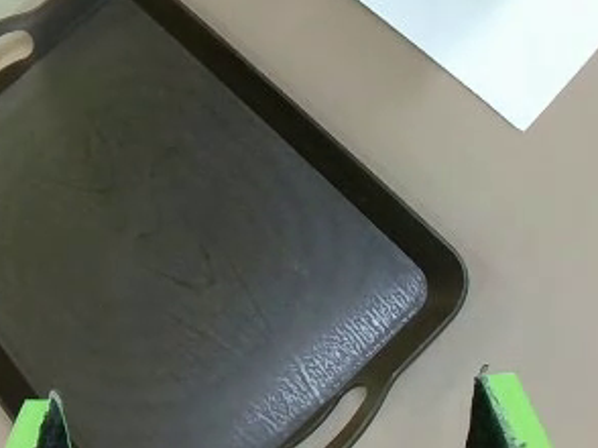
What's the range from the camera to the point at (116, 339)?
49.3 centimetres
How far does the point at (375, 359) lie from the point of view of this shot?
48.1 centimetres
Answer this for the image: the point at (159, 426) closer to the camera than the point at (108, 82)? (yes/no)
yes
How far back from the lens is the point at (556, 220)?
50.6 centimetres
